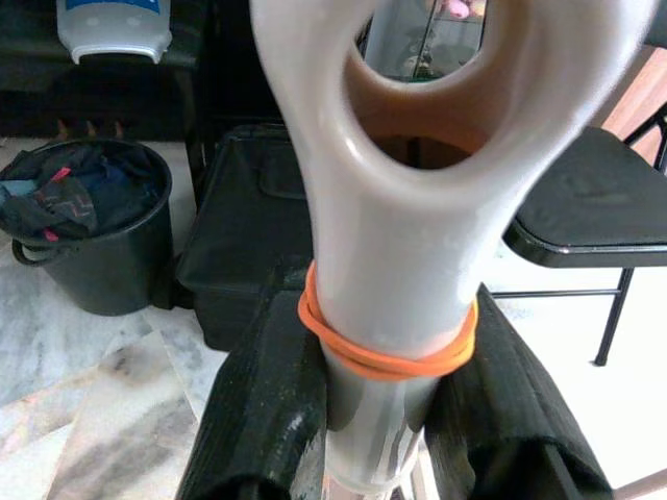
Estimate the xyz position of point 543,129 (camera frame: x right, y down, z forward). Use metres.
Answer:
(0.032, -0.018, 0.066)

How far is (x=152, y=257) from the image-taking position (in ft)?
2.74

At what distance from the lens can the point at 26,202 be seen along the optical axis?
0.72 m

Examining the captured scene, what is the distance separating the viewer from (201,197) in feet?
2.79

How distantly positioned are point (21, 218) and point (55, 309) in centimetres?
27.5

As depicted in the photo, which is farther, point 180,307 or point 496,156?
point 180,307

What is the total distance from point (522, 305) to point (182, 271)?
0.81m

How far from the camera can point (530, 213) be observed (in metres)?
0.66

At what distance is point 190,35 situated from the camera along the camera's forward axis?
0.75 metres

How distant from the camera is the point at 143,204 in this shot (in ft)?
2.61

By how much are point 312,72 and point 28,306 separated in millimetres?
1072

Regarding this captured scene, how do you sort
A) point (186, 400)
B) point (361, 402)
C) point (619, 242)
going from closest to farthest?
point (361, 402) < point (619, 242) < point (186, 400)

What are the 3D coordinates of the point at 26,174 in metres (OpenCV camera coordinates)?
(-0.543, -0.128, 0.746)

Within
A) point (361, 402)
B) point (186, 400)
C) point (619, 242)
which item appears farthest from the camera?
point (186, 400)

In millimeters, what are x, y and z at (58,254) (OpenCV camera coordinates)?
(-466, 13, 715)

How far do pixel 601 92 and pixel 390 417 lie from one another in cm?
6.0

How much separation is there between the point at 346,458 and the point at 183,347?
87.0 centimetres

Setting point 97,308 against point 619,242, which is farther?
point 97,308

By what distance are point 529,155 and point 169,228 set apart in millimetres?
887

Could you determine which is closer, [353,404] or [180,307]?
[353,404]

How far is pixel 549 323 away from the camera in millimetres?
1043

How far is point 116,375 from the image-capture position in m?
0.83

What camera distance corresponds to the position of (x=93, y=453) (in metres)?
0.74
